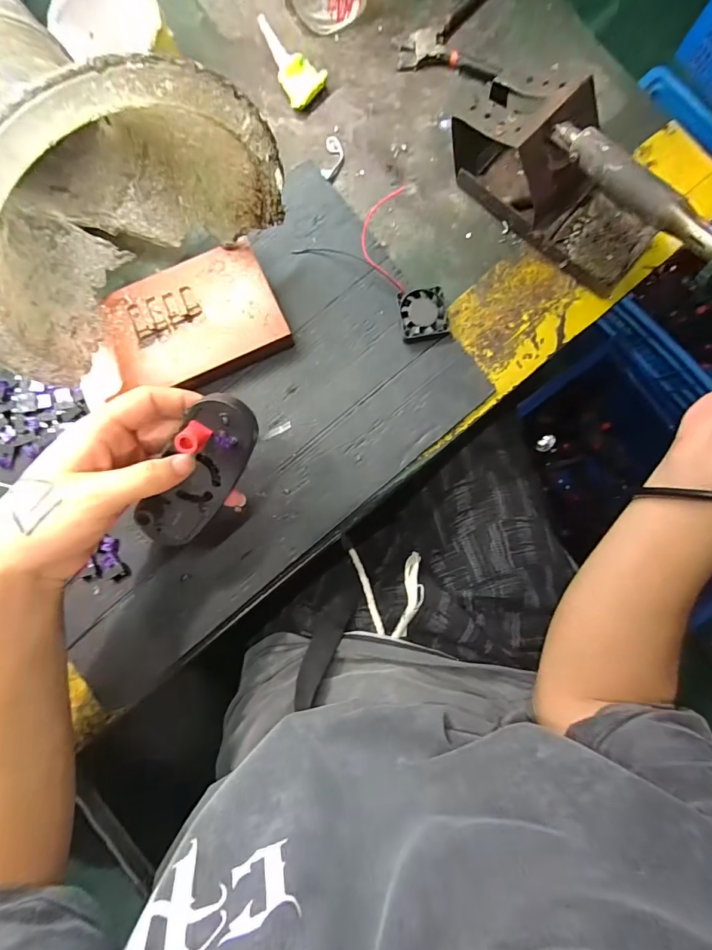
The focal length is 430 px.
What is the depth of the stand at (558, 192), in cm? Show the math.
Opposite edges: (502, 79), (588, 290)
True span ~ 17.8 cm
Span in pixels = sqrt((588 - 502)**2 + (290 - 79)**2) = 228 px
Distance from the camera = focal length * true span / span in pixels = 430 * 17.8 / 228 = 33.6 cm
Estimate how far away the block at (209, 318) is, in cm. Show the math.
Opposite edges: (113, 357), (273, 290)
True span ~ 14.2 cm
Span in pixels = sqrt((273 - 113)**2 + (357 - 290)**2) = 173 px
Distance from the camera = focal length * true span / span in pixels = 430 * 14.2 / 173 = 35.3 cm
